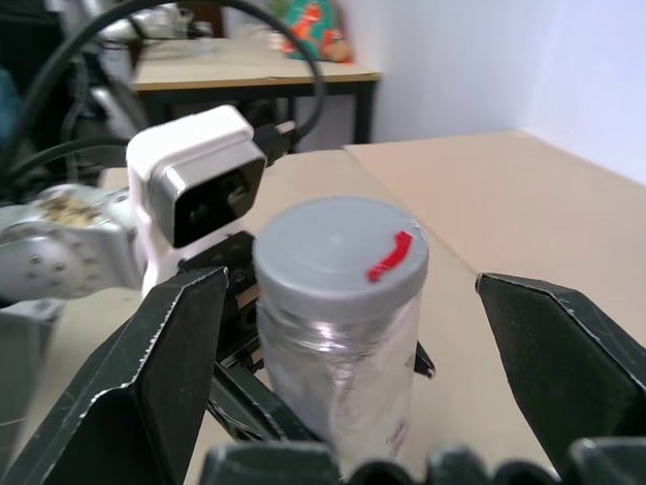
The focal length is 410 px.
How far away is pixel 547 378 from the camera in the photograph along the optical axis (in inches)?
3.00

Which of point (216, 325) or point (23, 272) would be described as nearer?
point (216, 325)

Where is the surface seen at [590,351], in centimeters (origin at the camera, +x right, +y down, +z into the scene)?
(4.3, 1.8, 6.5)

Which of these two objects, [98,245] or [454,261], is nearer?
[98,245]

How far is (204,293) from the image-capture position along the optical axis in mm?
84

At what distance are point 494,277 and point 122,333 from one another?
80mm

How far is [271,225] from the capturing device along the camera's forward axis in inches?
5.08

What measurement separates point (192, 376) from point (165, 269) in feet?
0.334

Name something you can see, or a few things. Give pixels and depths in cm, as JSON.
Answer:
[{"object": "flat grey lid", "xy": [341, 253], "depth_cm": 10.8}]

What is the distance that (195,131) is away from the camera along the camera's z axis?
0.139m

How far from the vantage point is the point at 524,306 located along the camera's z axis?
0.083 m

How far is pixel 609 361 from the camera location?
0.062 metres

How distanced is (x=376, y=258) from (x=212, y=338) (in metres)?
0.045

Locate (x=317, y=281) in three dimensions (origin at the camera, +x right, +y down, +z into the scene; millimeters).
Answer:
(-1, 9, 100)

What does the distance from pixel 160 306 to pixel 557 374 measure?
7.2cm

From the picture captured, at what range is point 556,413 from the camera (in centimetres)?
7.4

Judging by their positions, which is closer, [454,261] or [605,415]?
[605,415]

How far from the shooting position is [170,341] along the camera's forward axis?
6.6 cm
